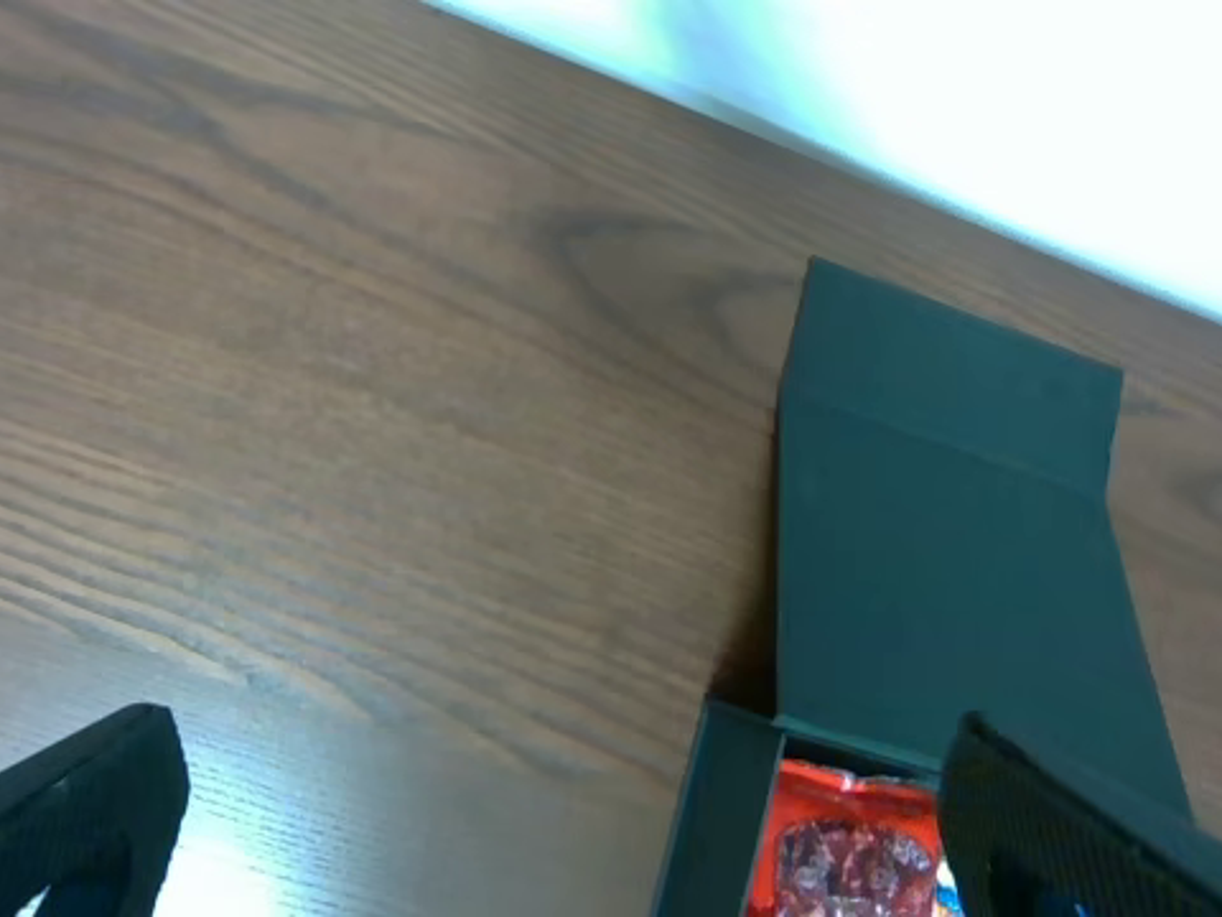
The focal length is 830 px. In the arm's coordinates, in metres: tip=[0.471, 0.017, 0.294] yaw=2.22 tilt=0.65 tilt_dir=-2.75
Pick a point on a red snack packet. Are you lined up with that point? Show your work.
Red snack packet: pixel (846, 864)
Spot straight below the gripper: (427, 639)
Offset right in the image ≈ 0.186 m
Offset up in the image ≈ -0.096 m
Image right, in the arm's axes = (cos(yaw), sin(yaw)) = (cos(2.22), sin(2.22)) = (-0.605, 0.797)
Image up, in the arm's axes = (-sin(yaw), cos(yaw)) = (-0.797, -0.605)
Move = offset right × image right + offset up × image up = 0.186 × (-0.605, 0.797) + (-0.096) × (-0.797, -0.605) = (-0.036, 0.206) m
Goal = tip + move = (0.471, 0.017) + (-0.036, 0.206) = (0.435, 0.223) m
Length of the move = √((-0.036)² + 0.206²) = 0.209 m
Lined up (within 0.02 m)? 0.209 ≥ 0.02, so no
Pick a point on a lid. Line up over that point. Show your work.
Lid: pixel (953, 607)
Spot straight below the gripper: (427, 639)
Offset right in the image ≈ 0.241 m
Offset up in the image ≈ 0.017 m
Image right, in the arm's axes = (cos(yaw), sin(yaw)) = (cos(2.22), sin(2.22)) = (-0.605, 0.797)
Image up, in the arm's axes = (-sin(yaw), cos(yaw)) = (-0.797, -0.605)
Move = offset right × image right + offset up × image up = 0.241 × (-0.605, 0.797) + 0.017 × (-0.797, -0.605) = (-0.159, 0.182) m
Goal = tip + move = (0.471, 0.017) + (-0.159, 0.182) = (0.312, 0.199) m
Length of the move = √((-0.159)² + 0.182²) = 0.242 m
Lined up before moving (within 0.02 m)? 0.242 ≥ 0.02, so no
